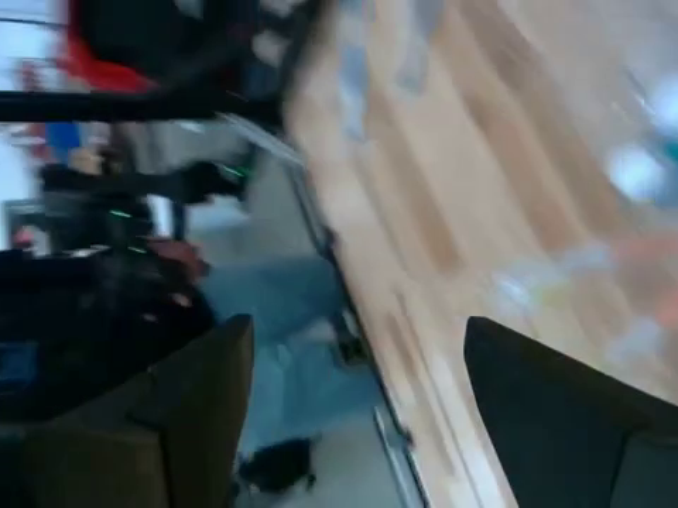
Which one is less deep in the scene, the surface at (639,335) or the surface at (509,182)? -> the surface at (639,335)
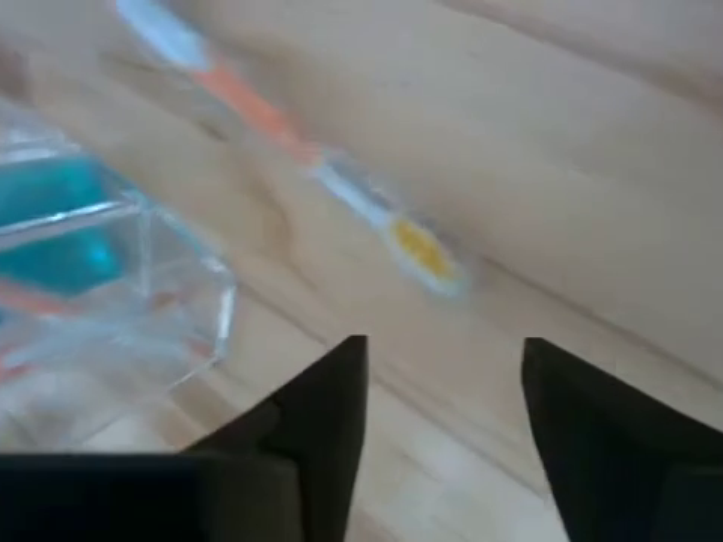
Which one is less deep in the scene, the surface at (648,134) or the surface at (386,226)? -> the surface at (648,134)
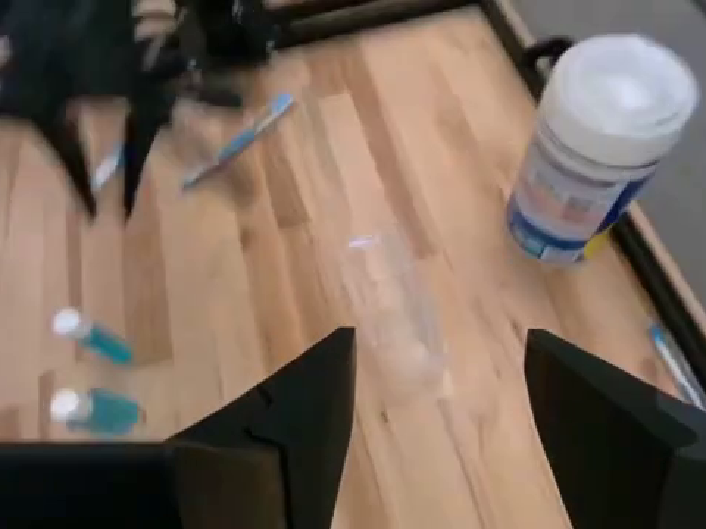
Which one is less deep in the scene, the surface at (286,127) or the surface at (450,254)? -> the surface at (450,254)
